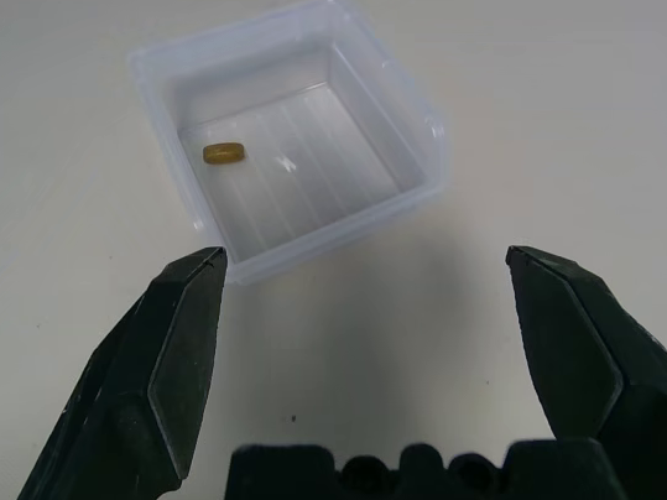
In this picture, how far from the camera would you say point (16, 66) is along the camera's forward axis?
26.5cm

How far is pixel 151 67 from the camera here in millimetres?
219

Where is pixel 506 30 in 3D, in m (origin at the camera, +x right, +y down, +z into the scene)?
(0.100, -0.128, 0.276)

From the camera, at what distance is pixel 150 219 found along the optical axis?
0.215 metres

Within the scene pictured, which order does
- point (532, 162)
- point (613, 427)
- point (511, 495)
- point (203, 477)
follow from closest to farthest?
1. point (511, 495)
2. point (613, 427)
3. point (203, 477)
4. point (532, 162)

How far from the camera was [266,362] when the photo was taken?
0.607 ft

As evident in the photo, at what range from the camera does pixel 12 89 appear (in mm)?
255

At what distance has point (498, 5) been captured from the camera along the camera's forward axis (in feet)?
0.942

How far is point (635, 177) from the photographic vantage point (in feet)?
0.743

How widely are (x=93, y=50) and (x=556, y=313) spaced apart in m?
0.282

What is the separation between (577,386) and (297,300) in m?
0.123

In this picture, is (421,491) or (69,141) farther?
(69,141)

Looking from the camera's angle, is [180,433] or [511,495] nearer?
[511,495]

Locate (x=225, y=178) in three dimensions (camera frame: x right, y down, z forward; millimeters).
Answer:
(-50, -33, 223)

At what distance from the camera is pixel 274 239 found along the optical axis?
208mm

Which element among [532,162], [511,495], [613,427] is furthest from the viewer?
[532,162]

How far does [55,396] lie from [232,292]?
0.075 metres

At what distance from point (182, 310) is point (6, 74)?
250 mm

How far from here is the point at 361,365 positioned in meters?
0.185

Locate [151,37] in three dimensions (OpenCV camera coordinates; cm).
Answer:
(-10.6, -12.3, 27.5)

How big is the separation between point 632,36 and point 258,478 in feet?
1.046

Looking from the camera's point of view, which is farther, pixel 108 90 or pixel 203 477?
pixel 108 90

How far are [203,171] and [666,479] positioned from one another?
201 mm
